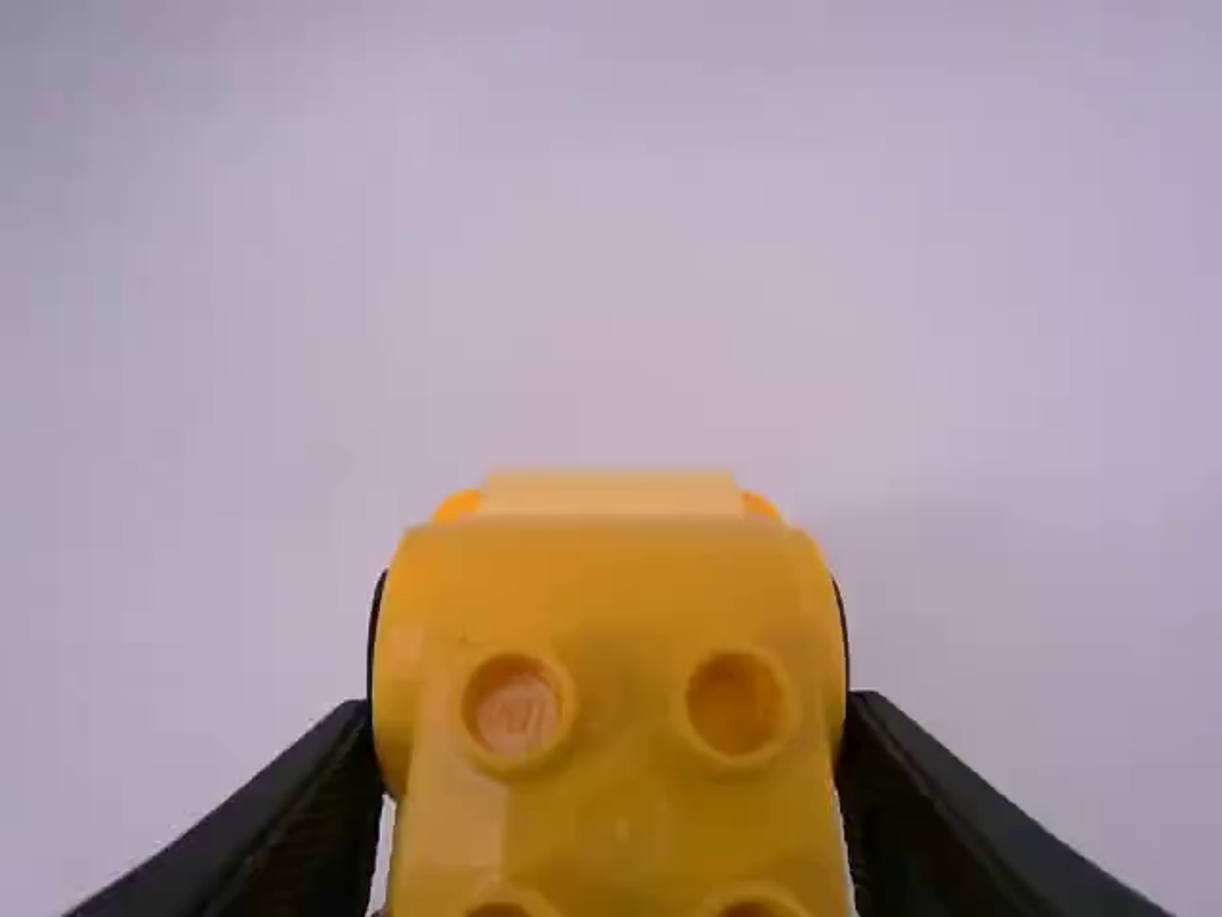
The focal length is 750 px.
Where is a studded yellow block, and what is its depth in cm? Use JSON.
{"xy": [608, 650], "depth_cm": 6.8}
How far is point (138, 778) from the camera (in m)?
0.165
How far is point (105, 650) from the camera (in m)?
0.174
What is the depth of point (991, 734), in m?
0.179
